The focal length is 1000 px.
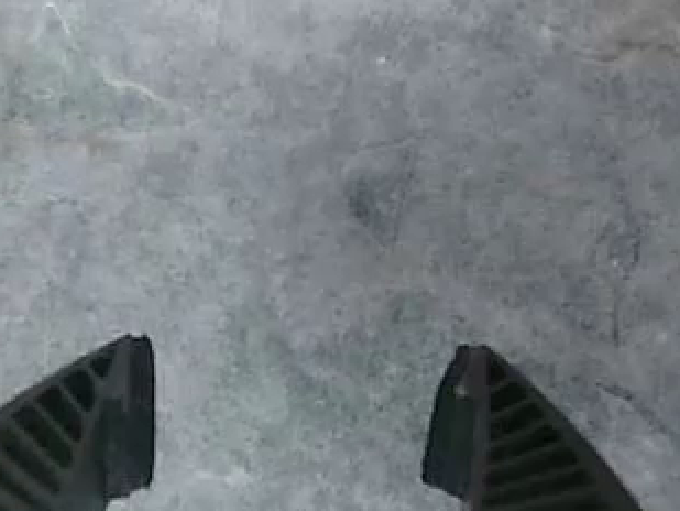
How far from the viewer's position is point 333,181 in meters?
0.16

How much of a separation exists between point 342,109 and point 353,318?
0.108 feet

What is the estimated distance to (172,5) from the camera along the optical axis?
160 mm

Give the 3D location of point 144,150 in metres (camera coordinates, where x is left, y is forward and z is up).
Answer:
(0.032, 0.162, 0.017)

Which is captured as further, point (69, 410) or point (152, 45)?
point (152, 45)

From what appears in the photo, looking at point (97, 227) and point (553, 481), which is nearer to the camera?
point (553, 481)

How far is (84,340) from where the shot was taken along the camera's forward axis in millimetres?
164

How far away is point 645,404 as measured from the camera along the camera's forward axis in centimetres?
15.6

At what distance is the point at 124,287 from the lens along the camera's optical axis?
0.535 feet

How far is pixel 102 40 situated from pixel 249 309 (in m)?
0.05

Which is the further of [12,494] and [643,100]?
[643,100]

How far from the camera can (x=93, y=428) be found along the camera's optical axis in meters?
0.11

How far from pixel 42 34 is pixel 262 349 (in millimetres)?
64

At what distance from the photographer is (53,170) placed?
6.42 inches

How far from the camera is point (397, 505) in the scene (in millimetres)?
160

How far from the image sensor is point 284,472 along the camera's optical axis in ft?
0.53

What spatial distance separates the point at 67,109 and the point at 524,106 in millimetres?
73

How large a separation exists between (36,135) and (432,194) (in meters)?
0.07

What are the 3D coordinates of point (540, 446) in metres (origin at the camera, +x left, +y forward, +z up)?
(-0.022, 0.118, -0.021)

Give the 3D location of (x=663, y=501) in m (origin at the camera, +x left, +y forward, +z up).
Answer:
(-0.046, 0.156, -0.035)
